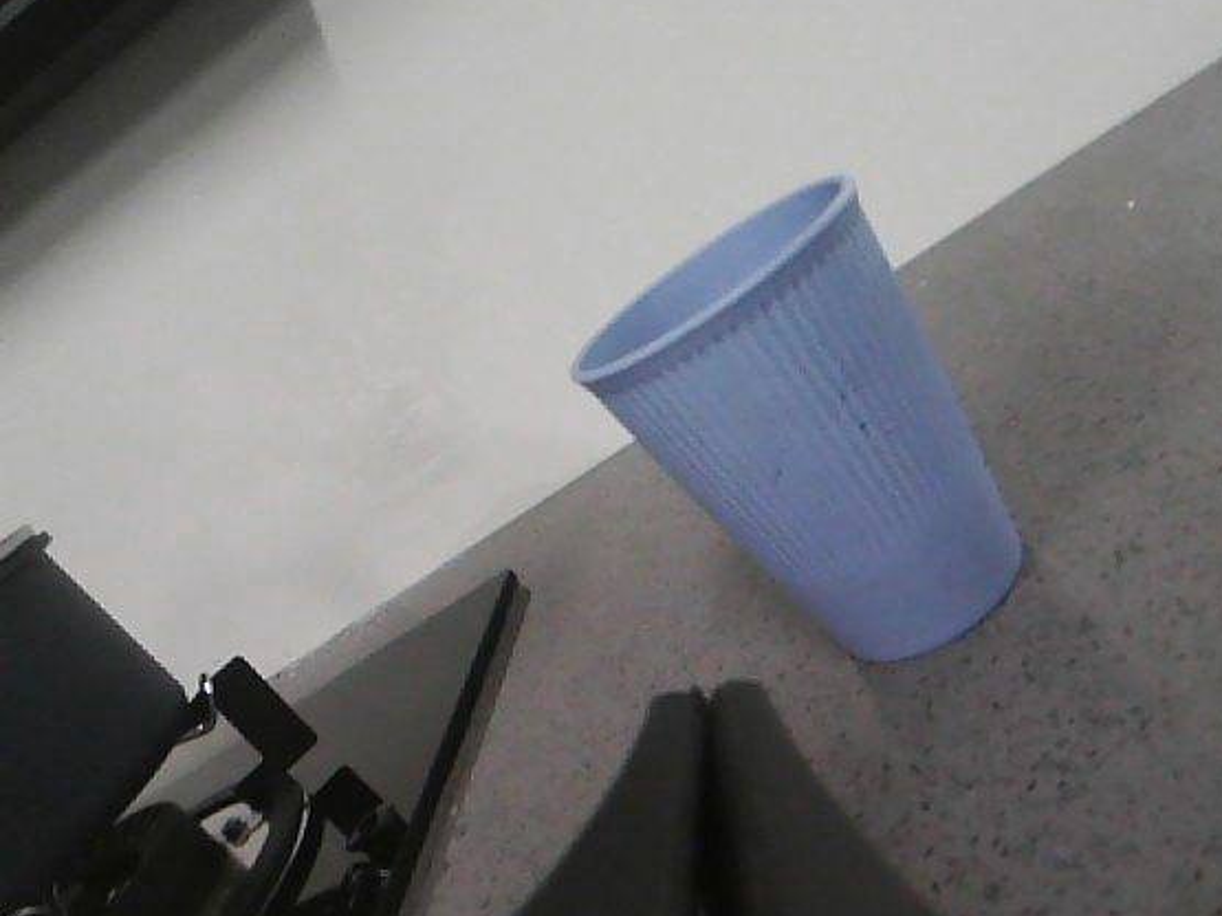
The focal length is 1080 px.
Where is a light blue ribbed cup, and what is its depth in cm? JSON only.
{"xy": [776, 371], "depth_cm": 23.2}
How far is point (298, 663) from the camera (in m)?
0.64
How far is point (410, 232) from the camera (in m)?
0.56
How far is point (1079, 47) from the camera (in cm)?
53.5
